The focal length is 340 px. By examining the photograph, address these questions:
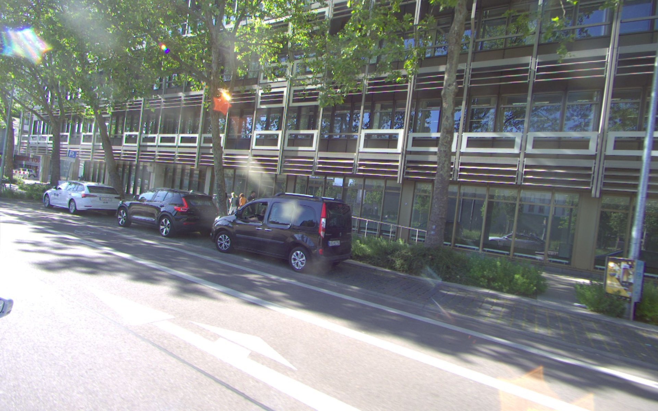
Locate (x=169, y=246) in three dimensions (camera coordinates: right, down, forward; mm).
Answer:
(-4716, 892, 9898)

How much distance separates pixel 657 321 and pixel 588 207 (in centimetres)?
776

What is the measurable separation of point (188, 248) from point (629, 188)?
1509 cm

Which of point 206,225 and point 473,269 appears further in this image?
point 206,225

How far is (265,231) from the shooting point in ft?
28.9

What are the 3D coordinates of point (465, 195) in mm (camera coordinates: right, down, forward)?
(6332, -868, 15898)

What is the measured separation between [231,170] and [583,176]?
2067 centimetres

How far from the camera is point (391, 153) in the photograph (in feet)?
57.6

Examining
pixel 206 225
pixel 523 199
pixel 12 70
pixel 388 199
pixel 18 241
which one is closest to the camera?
pixel 18 241

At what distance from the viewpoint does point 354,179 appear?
64.4 feet

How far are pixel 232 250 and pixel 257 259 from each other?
83 centimetres

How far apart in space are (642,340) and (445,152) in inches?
224

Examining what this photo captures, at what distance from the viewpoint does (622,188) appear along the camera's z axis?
12133mm

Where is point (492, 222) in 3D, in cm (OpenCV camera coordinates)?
(1290, 59, 2686)

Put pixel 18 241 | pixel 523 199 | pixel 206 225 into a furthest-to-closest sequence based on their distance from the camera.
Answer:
pixel 523 199 > pixel 206 225 > pixel 18 241

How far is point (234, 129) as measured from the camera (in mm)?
26196

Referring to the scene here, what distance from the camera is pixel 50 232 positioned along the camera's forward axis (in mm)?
9543

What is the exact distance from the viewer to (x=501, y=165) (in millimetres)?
15005

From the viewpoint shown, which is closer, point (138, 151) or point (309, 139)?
point (309, 139)

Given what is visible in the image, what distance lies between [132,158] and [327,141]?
20.3 metres

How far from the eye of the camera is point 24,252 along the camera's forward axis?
6.49 meters

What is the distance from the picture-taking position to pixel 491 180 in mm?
15188

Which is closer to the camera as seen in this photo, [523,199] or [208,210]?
[208,210]
